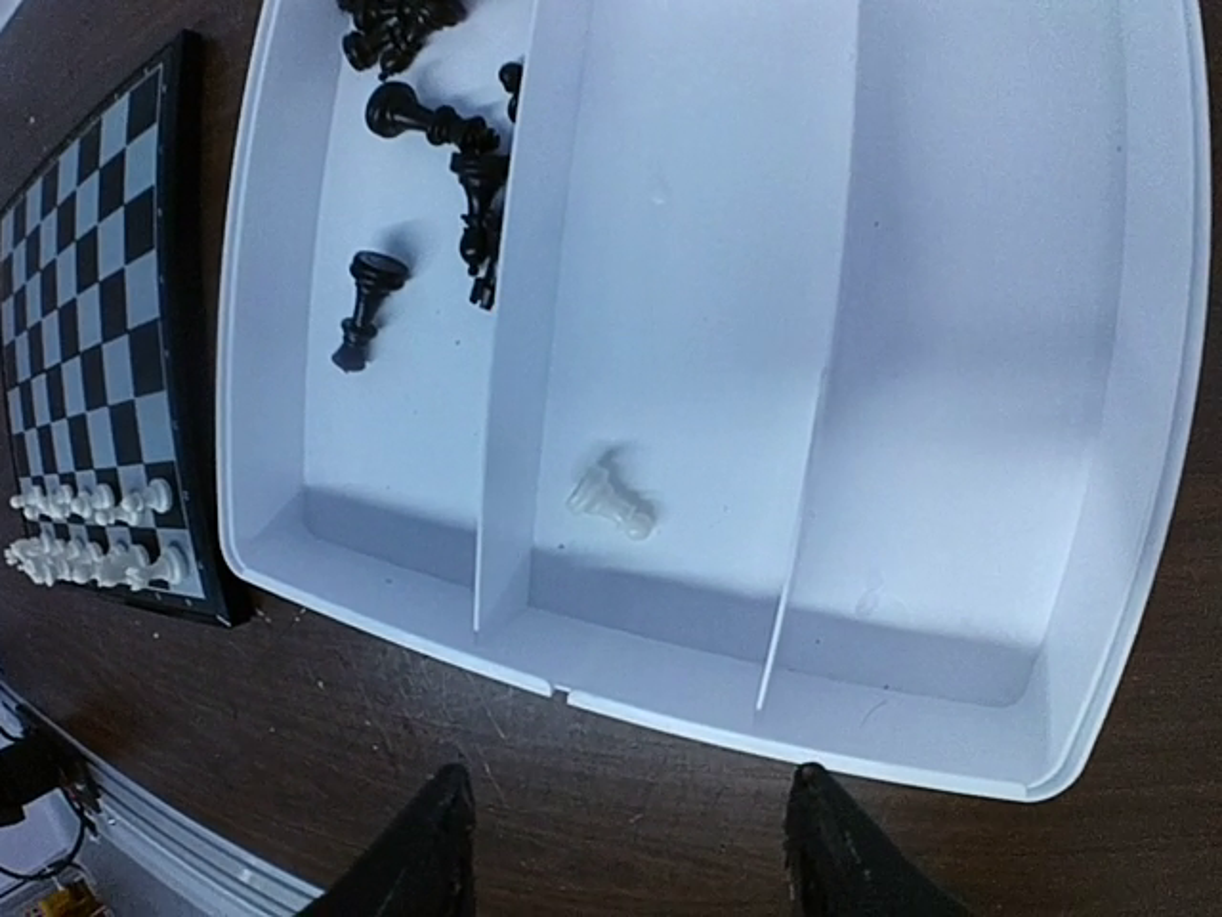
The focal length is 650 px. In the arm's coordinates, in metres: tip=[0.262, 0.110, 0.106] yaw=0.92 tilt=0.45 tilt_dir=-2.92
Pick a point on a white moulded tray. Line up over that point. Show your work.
White moulded tray: pixel (854, 266)
Where the gripper would land: (744, 602)
Error right in the image ~ 0.029 m
Error up in the image ~ 0.092 m
Image right, in the arm's axes = (cos(yaw), sin(yaw)) = (cos(0.92), sin(0.92)) = (0.606, 0.796)
Image up, in the arm's axes = (-sin(yaw), cos(yaw)) = (-0.796, 0.606)
Move = error right * image right + error up * image up = 0.029 * (0.606, 0.796) + 0.092 * (-0.796, 0.606) = (-0.056, 0.079) m
Target = tip + move = (0.262, 0.110) + (-0.056, 0.079) = (0.206, 0.189) m
Length of the move = sqrt((-0.056)**2 + 0.079**2) = 0.097 m
Lined up to begin with (within 0.02 m)? 0.097 >= 0.02, so no
